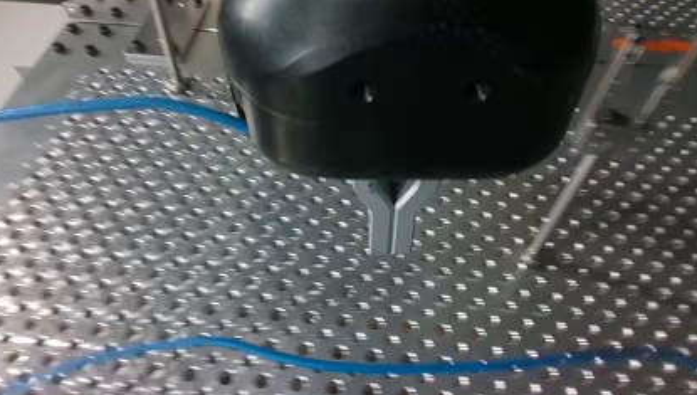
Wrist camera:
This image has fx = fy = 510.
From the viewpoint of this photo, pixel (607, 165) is 39.1 centimetres away.
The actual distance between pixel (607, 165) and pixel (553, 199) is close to 6.1 centimetres.
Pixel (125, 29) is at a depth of 48.4 centimetres.
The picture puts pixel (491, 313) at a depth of 30.9 centimetres.
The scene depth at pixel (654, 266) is 33.8 centimetres.
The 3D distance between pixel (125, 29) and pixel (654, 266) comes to 48.0 centimetres.
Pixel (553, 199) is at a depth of 36.7 centimetres.
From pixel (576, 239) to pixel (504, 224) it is 4.8 centimetres.
